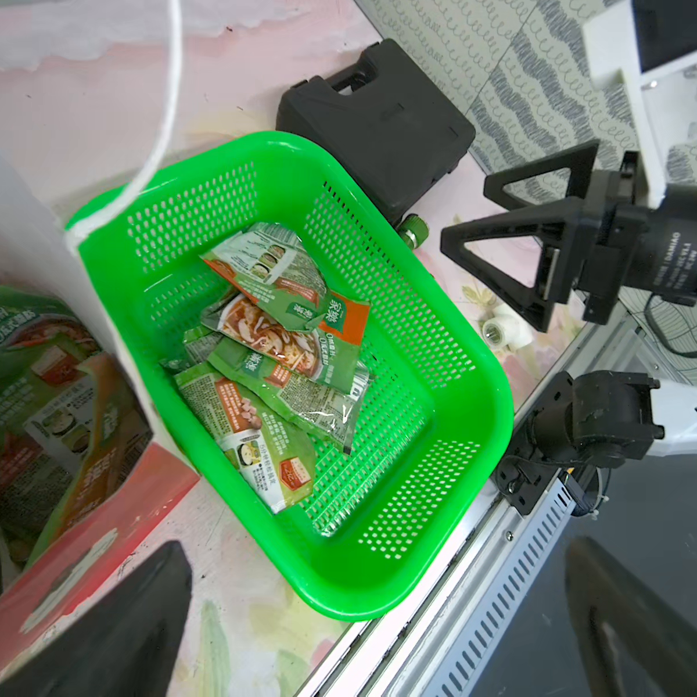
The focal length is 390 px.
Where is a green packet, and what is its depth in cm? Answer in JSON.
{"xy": [266, 448], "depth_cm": 31.5}
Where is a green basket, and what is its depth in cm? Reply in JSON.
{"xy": [356, 543], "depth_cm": 37.1}
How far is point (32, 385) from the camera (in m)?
0.274
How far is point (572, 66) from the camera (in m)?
0.556
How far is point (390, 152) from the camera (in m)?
0.491
